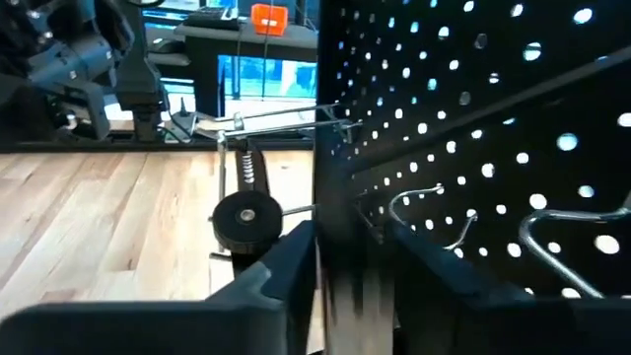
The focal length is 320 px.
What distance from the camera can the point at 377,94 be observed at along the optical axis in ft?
0.744

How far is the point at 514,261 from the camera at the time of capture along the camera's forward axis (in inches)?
5.30

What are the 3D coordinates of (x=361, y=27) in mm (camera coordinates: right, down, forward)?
(30, -114, 238)

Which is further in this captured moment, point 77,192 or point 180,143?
point 180,143

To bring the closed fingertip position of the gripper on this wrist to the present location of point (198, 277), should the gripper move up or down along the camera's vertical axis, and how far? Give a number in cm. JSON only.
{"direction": "down", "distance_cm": 10.5}

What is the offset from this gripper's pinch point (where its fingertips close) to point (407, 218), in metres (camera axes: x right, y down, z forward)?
(0.044, 0.006, 0.094)

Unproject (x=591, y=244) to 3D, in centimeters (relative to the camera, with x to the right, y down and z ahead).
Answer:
(9.2, 2.2, 10.7)

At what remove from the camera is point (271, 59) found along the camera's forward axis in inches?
39.81

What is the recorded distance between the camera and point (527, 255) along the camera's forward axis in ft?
0.421

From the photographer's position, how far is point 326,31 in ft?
0.888

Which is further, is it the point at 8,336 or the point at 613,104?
the point at 613,104

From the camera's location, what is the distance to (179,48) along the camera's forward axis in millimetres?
947

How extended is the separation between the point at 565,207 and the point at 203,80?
101.8 centimetres

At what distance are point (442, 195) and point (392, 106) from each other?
7.0cm

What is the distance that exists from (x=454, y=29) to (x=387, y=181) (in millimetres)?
103

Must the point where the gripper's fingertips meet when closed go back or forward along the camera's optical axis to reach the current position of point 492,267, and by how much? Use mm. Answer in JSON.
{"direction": "forward", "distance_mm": 37}

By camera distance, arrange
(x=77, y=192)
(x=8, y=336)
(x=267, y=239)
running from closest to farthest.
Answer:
(x=8, y=336)
(x=267, y=239)
(x=77, y=192)

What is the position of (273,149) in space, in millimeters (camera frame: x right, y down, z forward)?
(-110, -70, 744)

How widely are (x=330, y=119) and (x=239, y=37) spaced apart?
775 millimetres

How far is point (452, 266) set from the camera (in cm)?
7.0

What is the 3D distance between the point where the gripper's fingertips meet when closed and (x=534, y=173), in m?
0.077

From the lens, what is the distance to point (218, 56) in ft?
3.088

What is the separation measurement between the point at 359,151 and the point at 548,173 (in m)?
0.151

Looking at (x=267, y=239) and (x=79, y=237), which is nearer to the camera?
(x=267, y=239)

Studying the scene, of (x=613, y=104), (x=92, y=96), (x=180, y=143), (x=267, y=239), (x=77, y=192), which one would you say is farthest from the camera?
(x=180, y=143)

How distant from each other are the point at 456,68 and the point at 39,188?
0.644 metres

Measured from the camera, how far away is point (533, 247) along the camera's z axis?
12.1 centimetres
